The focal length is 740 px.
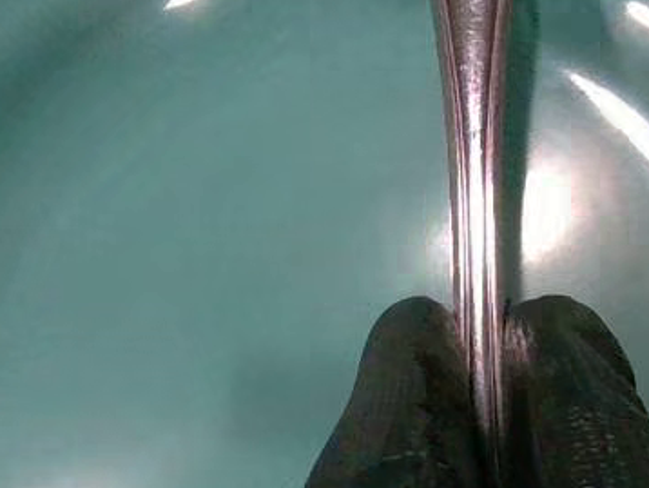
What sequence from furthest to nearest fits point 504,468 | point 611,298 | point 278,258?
1. point 278,258
2. point 611,298
3. point 504,468

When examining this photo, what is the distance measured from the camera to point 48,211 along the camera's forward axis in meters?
0.14

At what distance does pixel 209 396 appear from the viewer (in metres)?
0.12

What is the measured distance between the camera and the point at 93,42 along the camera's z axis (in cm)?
14.4

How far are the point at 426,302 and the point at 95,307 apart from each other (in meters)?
0.07

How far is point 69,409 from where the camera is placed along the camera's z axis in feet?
0.44

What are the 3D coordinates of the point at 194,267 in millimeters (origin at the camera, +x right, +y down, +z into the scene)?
(-23, 4, 135)

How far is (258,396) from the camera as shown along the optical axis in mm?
121

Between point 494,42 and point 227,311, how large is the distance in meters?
0.06

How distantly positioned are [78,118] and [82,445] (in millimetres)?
60

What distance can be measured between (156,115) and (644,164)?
0.09 m

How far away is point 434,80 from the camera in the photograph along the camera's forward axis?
0.410 ft

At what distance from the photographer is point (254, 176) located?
5.25 inches

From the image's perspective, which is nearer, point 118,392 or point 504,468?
point 504,468

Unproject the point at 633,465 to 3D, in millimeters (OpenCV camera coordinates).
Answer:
(27, 20, 61)

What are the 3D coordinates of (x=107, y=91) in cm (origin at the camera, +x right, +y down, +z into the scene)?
(-4.0, -2.8, 14.4)

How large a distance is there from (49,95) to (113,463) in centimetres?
6.8

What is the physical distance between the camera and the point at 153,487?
0.399 feet

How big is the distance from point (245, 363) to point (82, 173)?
0.05m

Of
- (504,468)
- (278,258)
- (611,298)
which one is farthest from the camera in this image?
(278,258)

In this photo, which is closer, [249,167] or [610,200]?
[610,200]

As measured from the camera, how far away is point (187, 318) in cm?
13.2

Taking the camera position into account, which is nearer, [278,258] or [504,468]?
[504,468]
